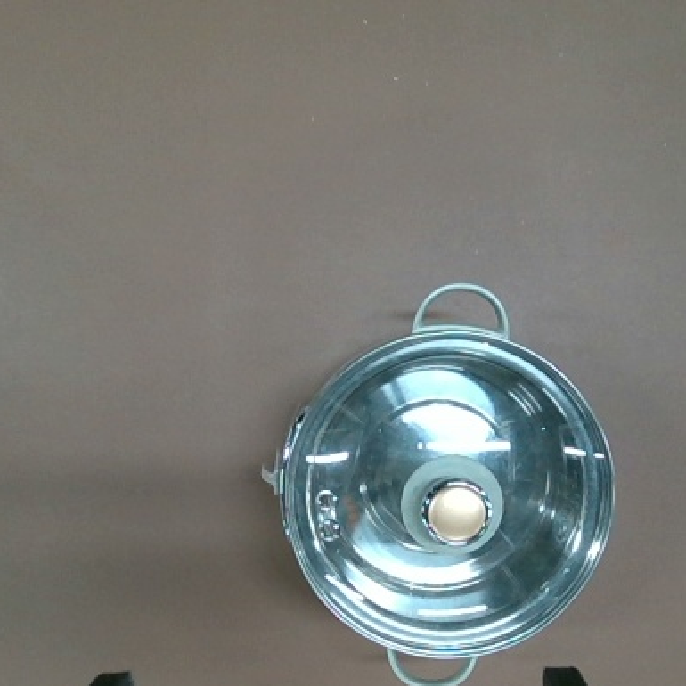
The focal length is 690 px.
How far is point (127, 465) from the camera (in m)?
0.629
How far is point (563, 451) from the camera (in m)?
0.551
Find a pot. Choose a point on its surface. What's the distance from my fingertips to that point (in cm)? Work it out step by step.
Where the fingertips would meet: at (340, 681), depth ≈ 16.4 cm
Pot: at (439, 480), depth ≈ 46.3 cm
Forward = object depth - fingertip depth = 46.3 - 16.4 = 29.9 cm
Right of the fingertips ≈ 4.7 cm
Down from the fingertips ≈ -2.6 cm
Straight-line distance = √(forward² + right² + down²) = √(29.9² + 4.7² + (-2.6)²) = 30.4 cm
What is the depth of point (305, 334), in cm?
62.3
